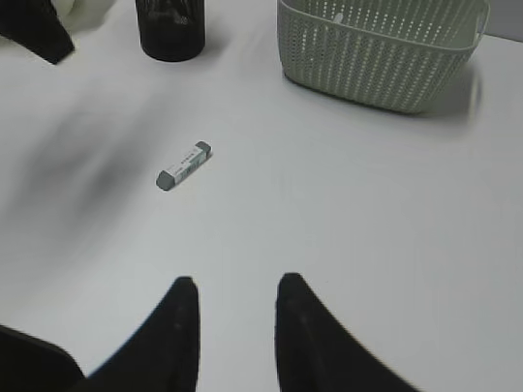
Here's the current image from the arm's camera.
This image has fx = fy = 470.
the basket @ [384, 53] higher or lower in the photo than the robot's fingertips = higher
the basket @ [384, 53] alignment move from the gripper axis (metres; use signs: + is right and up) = 0.146, 0.024
